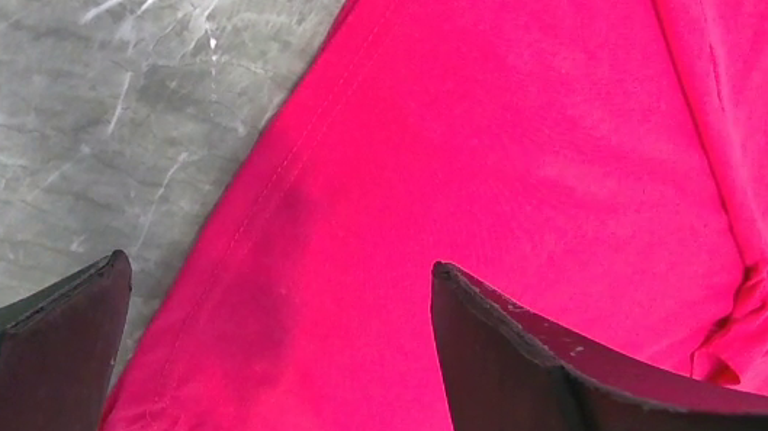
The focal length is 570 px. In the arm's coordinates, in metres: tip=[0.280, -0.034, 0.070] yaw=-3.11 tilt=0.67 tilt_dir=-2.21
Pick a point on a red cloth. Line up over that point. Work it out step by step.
Red cloth: pixel (530, 105)
Spot straight below the gripper: (208, 196)
Gap right in the image ≈ 0.143 m
Gap up in the image ≈ 0.023 m
Image right, in the arm's axes = (cos(yaw), sin(yaw)) = (cos(-3.11), sin(-3.11)) = (-1.000, -0.032)
Image up, in the arm's axes = (-sin(yaw), cos(yaw)) = (0.032, -1.000)
Move = gap right * image right + gap up * image up = 0.143 * (-1.000, -0.032) + 0.023 * (0.032, -1.000) = (-0.142, -0.028) m
New position = tip + move = (0.280, -0.034) + (-0.142, -0.028) = (0.138, -0.062) m
Length of the move = sqrt((-0.142)^2 + (-0.028)^2) = 0.145 m
Lined up to begin with (within 0.02 m)? 0.145 >= 0.02, so no
